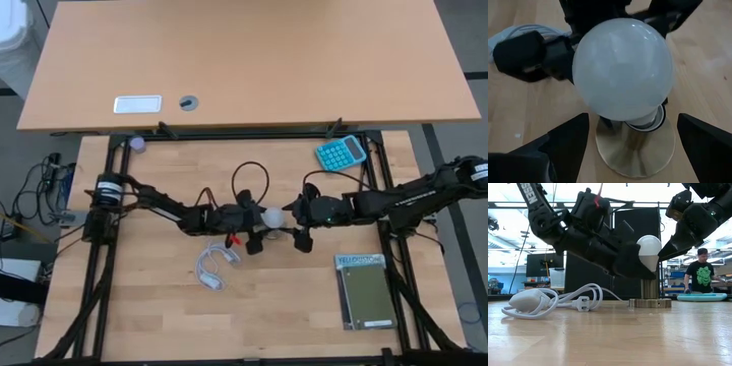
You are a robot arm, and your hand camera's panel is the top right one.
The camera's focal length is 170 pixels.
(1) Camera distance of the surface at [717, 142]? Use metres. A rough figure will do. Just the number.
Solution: 0.07
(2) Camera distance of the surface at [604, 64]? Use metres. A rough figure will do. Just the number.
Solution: 0.08
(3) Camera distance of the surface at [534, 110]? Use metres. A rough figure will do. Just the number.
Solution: 0.24
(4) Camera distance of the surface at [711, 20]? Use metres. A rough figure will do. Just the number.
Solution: 0.35
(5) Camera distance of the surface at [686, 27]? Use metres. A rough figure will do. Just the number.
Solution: 0.33
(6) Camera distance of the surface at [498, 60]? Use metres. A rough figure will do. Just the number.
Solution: 0.13
